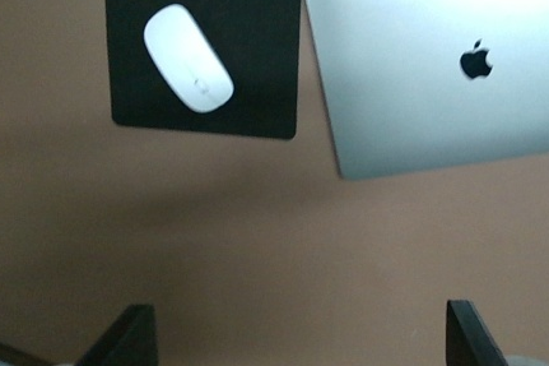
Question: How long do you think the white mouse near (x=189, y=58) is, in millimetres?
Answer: 112 millimetres

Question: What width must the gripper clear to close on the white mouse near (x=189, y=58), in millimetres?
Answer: 56 millimetres

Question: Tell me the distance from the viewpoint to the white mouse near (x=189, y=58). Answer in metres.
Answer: 0.496 metres

